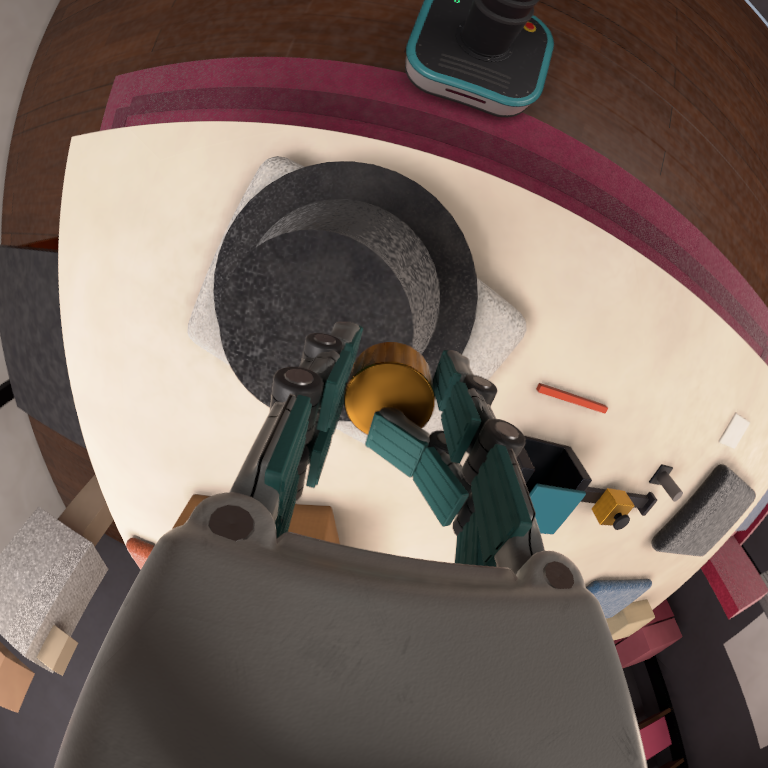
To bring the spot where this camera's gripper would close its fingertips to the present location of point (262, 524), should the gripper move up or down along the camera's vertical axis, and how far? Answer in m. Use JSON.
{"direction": "down", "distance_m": 0.016}

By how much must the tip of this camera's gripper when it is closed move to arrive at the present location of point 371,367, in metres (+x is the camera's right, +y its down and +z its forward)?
(-0.008, -0.014, -0.005)

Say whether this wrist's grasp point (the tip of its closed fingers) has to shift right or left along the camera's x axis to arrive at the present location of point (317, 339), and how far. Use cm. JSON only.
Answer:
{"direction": "left", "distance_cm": 2.7}

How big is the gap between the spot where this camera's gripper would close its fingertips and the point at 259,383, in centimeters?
19.9

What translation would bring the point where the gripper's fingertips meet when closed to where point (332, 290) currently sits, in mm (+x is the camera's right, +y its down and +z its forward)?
(-45, -85, 116)

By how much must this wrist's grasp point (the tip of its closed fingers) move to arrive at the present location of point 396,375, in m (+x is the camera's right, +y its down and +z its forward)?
(0.003, -0.011, -0.004)

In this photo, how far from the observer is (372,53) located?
2.621 feet

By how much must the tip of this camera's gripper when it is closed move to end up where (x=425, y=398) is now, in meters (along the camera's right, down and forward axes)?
(0.016, -0.001, 0.001)

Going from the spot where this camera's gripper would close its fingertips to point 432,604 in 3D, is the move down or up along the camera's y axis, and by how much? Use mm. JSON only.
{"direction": "down", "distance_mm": 26}

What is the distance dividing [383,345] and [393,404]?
0.03 meters

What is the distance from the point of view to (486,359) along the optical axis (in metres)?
0.46

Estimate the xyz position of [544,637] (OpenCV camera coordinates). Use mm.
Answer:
(26, 41, 38)

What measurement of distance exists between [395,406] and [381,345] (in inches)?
1.24

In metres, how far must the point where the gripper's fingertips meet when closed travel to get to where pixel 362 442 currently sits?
0.40

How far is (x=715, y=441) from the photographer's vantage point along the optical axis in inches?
23.02

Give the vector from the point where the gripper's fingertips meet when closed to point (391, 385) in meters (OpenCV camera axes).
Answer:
(0.001, -0.007, -0.002)

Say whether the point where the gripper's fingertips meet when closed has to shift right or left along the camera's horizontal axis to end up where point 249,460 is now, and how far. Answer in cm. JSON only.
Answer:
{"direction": "left", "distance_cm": 3.2}

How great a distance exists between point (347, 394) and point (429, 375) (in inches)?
1.54

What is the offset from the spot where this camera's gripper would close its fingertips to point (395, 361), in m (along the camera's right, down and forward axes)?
(0.003, -0.017, -0.005)

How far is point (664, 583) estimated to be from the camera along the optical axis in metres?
0.96
